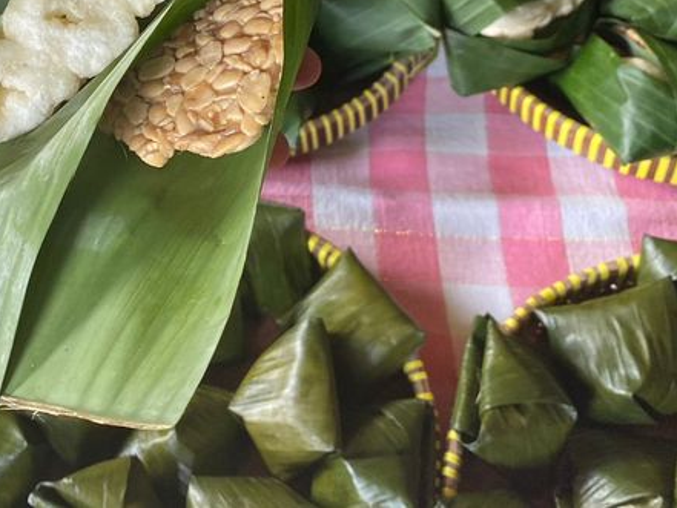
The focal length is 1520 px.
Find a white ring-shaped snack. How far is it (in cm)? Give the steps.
Pixel: (71, 19)
Opposite edges: (9, 0), (134, 40)
Span in the image = sqrt((134 - 9)^2 + (40 - 0)^2) = 131 px
True span ≈ 5.5 cm
Distance = focal length * true span / span in the image = 1520 * 5.5 / 131 = 63.8 cm
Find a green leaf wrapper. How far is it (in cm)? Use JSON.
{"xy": [630, 353], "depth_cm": 69.2}
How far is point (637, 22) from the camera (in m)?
0.815
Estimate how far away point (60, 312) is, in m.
0.612
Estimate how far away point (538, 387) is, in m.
0.691
